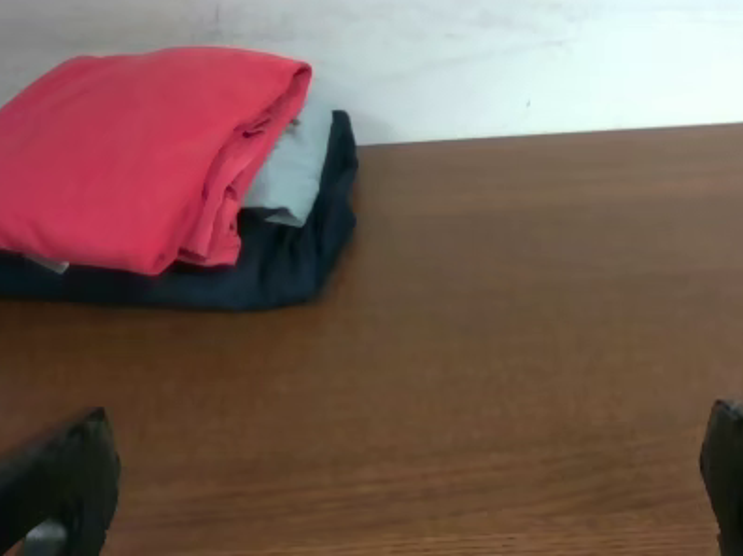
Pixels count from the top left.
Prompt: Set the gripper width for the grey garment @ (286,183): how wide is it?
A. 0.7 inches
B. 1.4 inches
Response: B

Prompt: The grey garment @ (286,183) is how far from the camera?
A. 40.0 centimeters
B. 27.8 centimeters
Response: A

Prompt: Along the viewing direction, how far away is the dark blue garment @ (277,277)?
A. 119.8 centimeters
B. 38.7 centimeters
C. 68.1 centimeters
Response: B

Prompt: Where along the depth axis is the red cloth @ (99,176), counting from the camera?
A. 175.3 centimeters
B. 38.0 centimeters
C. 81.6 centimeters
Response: B

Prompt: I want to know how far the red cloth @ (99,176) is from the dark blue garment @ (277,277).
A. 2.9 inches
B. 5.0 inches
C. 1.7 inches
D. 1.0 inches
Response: B

